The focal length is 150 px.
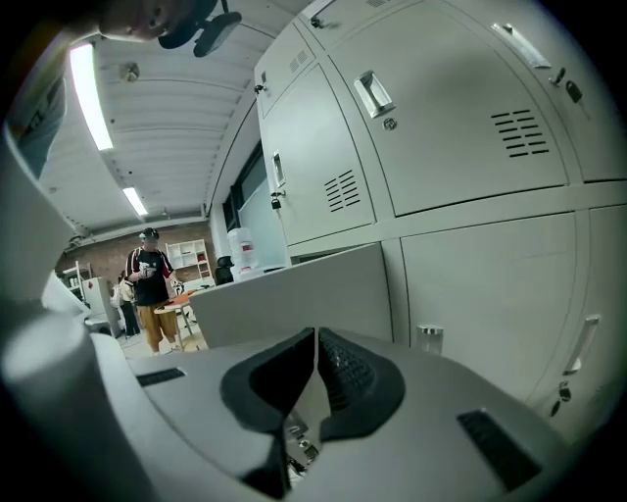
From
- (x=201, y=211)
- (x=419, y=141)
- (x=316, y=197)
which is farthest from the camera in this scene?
(x=201, y=211)

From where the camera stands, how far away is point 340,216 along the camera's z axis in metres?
0.266

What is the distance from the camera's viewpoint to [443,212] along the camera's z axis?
5.90 inches

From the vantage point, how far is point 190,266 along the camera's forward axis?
3.389m

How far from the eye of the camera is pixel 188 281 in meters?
3.294

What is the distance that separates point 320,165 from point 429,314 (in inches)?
12.82

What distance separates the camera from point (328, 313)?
166 mm

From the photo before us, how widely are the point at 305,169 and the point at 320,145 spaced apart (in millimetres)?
62

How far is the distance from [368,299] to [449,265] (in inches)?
4.75

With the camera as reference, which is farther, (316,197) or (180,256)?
(180,256)

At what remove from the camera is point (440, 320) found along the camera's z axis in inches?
6.68

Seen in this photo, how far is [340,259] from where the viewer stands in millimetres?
179

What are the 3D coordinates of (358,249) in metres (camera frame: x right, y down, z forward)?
(0.058, -0.007, 0.196)

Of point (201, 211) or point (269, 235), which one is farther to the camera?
point (201, 211)

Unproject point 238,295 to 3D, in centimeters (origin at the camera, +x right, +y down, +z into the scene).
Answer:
(-6.7, 3.6, 11.8)

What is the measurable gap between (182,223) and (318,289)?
198.94 inches

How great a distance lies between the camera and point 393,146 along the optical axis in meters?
0.172
